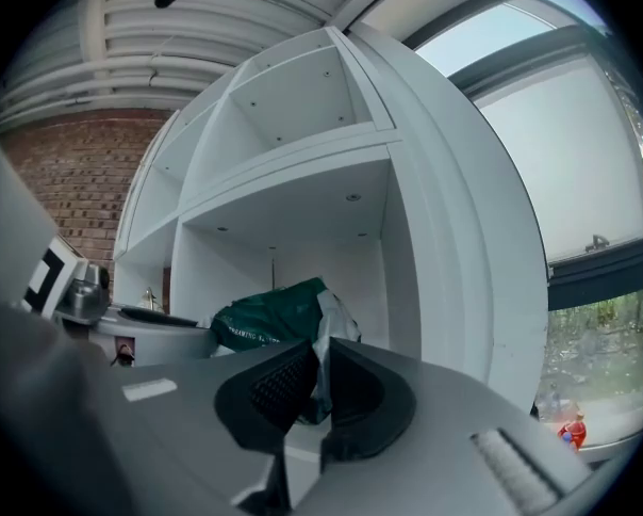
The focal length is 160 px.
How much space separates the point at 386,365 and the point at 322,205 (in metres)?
0.15

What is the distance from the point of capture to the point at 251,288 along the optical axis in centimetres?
29.7

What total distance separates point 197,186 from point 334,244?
26.3cm

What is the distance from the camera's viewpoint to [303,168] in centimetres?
12.2

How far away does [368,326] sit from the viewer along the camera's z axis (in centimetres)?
29.3

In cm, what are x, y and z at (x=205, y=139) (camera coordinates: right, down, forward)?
(-20.1, -20.7, 20.5)

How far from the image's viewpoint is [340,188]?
139 mm

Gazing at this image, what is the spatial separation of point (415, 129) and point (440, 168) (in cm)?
12.3

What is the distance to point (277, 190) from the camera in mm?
136

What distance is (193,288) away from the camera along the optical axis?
17.8cm

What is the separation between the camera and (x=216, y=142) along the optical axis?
0.737 ft

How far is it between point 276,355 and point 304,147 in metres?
0.16

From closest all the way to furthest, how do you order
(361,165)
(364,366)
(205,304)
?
(364,366), (361,165), (205,304)

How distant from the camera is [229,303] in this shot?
23.6 cm

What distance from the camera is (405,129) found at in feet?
0.33

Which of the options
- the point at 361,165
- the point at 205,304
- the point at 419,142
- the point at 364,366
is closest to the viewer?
the point at 364,366

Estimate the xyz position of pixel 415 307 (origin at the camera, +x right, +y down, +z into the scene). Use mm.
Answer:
(61, 32, 93)

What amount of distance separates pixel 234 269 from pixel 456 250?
0.38 metres

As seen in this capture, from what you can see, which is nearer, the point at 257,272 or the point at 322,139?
the point at 322,139

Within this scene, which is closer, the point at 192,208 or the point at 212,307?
the point at 192,208

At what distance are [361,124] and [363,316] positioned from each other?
0.30 meters

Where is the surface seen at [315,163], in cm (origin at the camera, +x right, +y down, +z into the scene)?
(-0.5, -7.7, 12.0)

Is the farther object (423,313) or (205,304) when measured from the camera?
(205,304)
